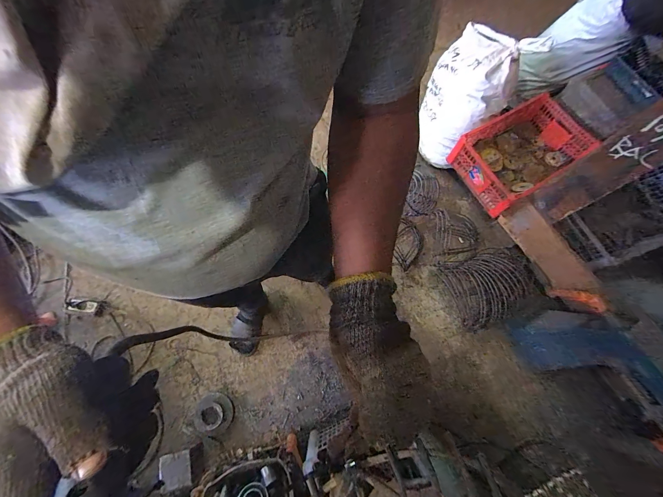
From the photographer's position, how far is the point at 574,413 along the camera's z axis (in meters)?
1.009

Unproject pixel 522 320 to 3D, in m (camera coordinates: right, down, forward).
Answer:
(0.706, 0.267, 1.073)

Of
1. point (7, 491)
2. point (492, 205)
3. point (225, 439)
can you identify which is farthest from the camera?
point (492, 205)

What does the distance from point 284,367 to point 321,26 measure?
3.689 ft

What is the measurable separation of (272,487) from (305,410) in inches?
9.67

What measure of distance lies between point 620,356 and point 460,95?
1.002 metres

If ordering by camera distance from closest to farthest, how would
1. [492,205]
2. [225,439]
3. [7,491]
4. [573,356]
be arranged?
[7,491]
[573,356]
[225,439]
[492,205]

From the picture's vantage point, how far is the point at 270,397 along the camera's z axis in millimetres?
1076

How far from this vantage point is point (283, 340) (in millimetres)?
1140

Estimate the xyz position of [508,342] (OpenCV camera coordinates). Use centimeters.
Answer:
(67.4, 35.9, 110.6)

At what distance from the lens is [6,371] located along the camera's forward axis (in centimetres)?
19.2

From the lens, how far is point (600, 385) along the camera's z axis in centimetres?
96.9

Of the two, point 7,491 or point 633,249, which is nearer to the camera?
point 7,491

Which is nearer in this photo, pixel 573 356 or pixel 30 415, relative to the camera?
pixel 30 415

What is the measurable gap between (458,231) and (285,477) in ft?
3.614

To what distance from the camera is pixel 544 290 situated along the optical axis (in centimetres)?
110.7

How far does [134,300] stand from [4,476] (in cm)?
117.1

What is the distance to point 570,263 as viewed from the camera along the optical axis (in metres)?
0.958

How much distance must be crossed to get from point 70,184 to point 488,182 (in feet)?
3.861

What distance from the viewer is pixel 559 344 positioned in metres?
0.953

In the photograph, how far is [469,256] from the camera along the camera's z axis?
120.8 cm

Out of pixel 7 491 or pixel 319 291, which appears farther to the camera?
pixel 319 291

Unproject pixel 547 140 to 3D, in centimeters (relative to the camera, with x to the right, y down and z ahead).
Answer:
(88.2, -44.2, 118.6)
